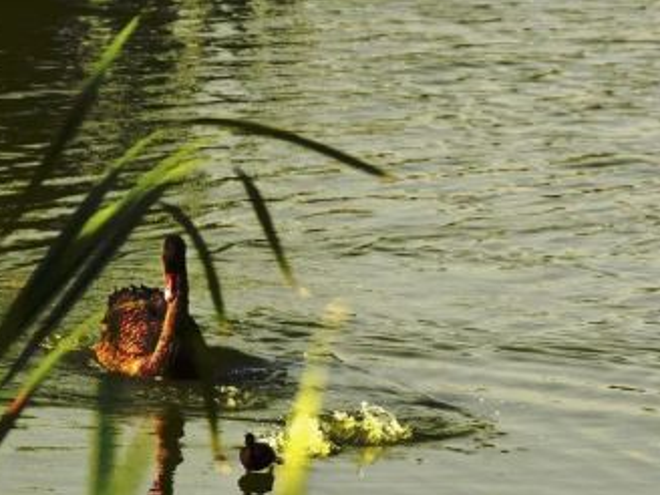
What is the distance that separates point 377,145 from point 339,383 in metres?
13.3

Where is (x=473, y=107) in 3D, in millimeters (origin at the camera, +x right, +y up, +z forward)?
(1205, 1172, 43813)

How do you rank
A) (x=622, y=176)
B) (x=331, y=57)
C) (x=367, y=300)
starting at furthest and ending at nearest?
(x=331, y=57)
(x=622, y=176)
(x=367, y=300)

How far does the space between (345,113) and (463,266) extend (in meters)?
10.4

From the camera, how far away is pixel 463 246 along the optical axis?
33464 mm

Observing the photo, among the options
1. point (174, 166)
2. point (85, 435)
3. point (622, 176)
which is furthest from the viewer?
point (622, 176)

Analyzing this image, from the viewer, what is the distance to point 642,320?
97.3 ft

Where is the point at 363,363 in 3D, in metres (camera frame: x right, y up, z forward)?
(0.18, -0.61, 27.75)

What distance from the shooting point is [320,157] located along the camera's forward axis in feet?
128

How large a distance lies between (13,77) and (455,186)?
11259 mm

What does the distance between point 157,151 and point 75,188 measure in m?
2.87

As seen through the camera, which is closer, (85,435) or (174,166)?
(174,166)

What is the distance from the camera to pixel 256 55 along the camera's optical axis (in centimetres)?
4899

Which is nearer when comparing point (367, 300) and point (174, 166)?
point (174, 166)

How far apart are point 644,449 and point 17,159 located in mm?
15305

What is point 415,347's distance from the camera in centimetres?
2835

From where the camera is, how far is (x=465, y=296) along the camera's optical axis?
101ft

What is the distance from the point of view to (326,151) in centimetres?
710

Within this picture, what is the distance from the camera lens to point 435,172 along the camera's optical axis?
1512 inches

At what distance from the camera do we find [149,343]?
27725 mm

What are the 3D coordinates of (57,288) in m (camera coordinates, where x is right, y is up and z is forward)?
(-0.36, -0.05, 6.88)

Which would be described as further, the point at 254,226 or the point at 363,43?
the point at 363,43

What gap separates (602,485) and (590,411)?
2.65 metres
